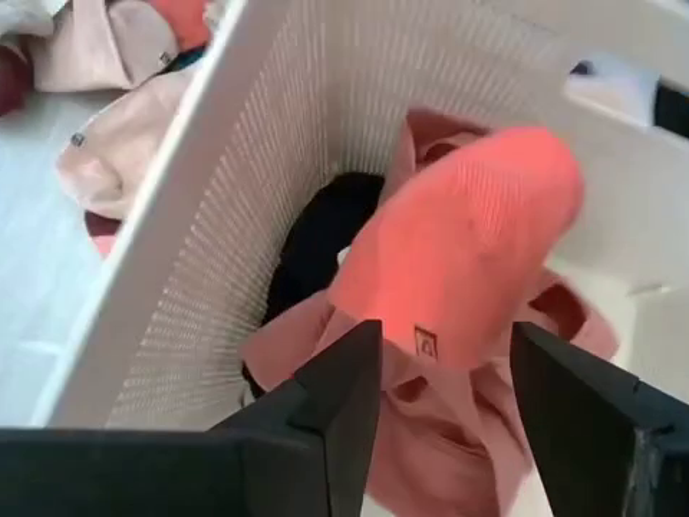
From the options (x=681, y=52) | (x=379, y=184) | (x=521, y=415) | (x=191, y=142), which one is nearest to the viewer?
(x=521, y=415)

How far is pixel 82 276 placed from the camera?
324 mm

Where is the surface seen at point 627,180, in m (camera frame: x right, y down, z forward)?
(0.143, -0.040, 0.221)

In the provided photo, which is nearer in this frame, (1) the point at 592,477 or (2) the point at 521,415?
(1) the point at 592,477

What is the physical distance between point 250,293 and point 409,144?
0.11 meters

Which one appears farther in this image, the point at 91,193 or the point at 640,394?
the point at 91,193

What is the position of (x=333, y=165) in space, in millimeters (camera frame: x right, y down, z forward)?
(-6, -59, 299)

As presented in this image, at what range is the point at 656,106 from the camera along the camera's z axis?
367mm

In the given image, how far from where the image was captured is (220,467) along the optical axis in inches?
1.40

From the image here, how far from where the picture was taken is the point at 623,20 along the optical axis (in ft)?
0.48

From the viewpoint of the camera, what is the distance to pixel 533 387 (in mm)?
85

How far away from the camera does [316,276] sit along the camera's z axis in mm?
261

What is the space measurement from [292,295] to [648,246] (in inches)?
8.73

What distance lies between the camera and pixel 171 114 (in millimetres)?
315

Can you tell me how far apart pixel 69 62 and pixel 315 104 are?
7.70 inches

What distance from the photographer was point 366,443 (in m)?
0.09

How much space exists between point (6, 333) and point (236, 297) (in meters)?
0.20

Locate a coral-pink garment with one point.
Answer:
(465, 237)
